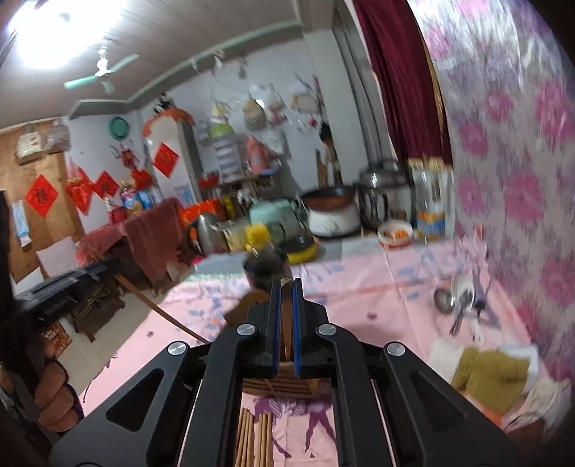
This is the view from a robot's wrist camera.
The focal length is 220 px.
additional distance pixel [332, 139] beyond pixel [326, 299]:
158 cm
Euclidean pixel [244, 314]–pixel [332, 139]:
214 cm
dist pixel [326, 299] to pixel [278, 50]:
264 cm
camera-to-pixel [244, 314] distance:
31 cm
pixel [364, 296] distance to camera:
50 cm
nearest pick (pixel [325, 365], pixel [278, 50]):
pixel [325, 365]
